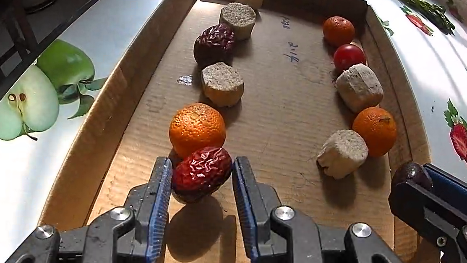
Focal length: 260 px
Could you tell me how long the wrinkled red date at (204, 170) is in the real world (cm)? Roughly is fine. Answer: around 3 centimeters
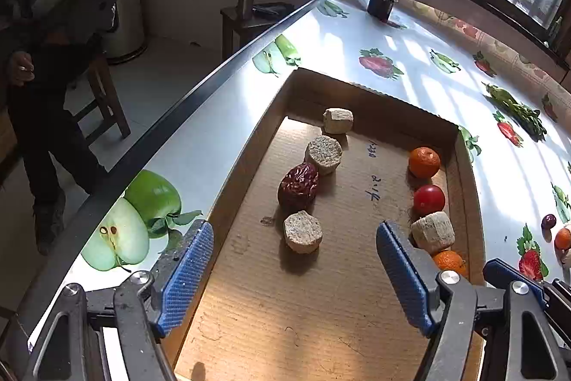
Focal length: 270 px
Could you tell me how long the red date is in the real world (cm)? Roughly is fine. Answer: around 4 centimeters
